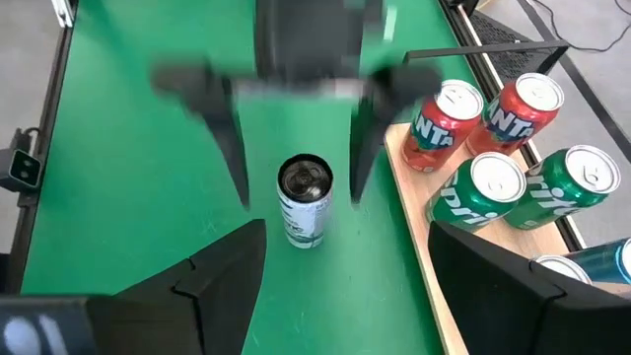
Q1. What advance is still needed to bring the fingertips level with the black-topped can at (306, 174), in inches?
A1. It's 7.4in.

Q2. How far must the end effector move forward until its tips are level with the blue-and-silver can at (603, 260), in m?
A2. Something like 0.145m.

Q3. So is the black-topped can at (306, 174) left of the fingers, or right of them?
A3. Left, that's it.

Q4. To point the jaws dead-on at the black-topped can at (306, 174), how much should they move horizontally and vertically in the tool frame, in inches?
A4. The gripper should go 0.9in left and 1.8in down.

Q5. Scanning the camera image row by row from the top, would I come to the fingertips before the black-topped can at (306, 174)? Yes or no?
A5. No.

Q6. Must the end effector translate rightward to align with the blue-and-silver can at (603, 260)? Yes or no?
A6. Yes.

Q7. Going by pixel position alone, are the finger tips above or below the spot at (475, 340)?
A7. In the picture, the finger tips are above the spot at (475, 340).

